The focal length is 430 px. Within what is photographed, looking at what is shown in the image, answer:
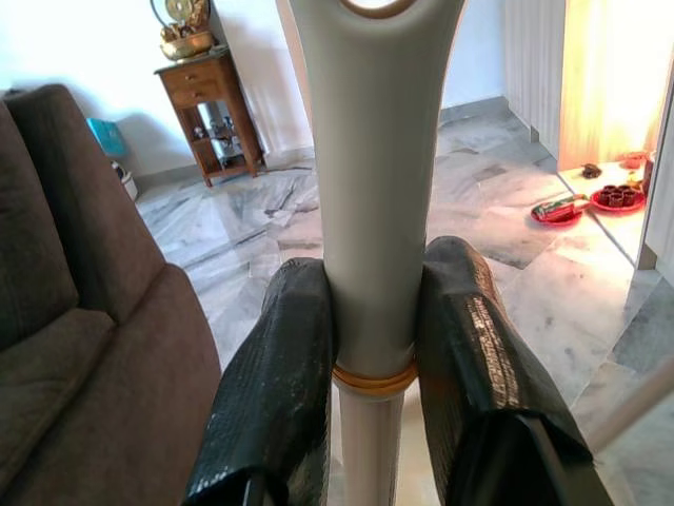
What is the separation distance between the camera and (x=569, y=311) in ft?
3.41

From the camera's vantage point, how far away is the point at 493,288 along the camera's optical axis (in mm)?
81

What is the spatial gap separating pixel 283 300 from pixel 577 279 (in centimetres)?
122.1

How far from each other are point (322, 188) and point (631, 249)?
132.5 centimetres

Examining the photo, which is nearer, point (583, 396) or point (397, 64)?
point (397, 64)

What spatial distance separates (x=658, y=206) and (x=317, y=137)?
3.809ft

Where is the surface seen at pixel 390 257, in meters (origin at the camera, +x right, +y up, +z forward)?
(0.009, -0.001, 0.079)

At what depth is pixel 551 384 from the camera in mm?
62

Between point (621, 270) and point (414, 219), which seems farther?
point (621, 270)

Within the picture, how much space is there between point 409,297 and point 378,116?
0.04m

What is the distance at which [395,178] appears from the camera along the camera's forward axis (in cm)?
7.0

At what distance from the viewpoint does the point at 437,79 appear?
6.7 centimetres

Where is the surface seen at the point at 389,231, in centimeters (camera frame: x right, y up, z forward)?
(0.9, 0.4, 7.6)

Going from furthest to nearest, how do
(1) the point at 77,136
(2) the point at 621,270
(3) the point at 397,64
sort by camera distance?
1. (2) the point at 621,270
2. (1) the point at 77,136
3. (3) the point at 397,64

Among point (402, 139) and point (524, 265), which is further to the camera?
point (524, 265)

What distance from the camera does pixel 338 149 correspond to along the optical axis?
0.07 m

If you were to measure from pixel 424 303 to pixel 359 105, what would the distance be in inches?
1.55

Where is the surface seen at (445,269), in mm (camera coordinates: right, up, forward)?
(21, -3, 84)

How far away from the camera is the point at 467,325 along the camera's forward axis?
67 millimetres

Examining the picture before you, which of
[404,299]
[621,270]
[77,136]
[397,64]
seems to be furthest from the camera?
[621,270]

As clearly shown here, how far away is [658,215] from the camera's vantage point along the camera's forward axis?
38.51 inches

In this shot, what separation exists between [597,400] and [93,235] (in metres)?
1.00

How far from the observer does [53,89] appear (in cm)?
76.3
